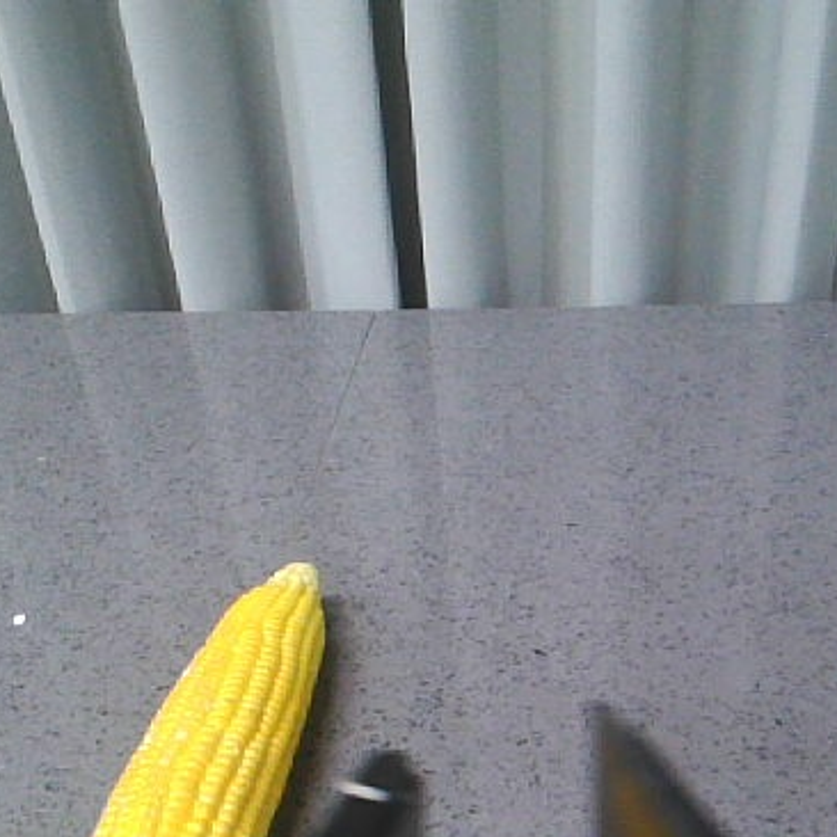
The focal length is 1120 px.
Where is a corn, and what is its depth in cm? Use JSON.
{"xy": [181, 833], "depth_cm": 34.0}
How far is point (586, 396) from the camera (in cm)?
65.4
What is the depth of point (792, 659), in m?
0.46
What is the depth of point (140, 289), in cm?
80.6
